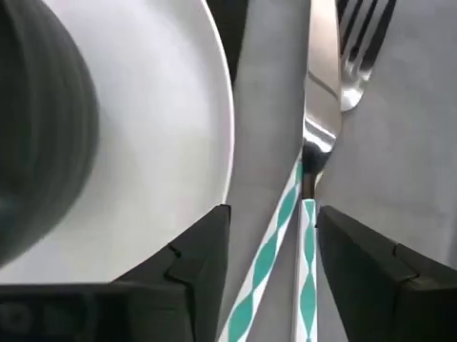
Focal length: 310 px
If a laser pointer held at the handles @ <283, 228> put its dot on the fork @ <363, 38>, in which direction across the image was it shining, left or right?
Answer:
right
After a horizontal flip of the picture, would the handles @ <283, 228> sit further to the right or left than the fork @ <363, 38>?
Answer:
right
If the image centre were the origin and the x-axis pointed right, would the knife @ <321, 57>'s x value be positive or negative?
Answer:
positive
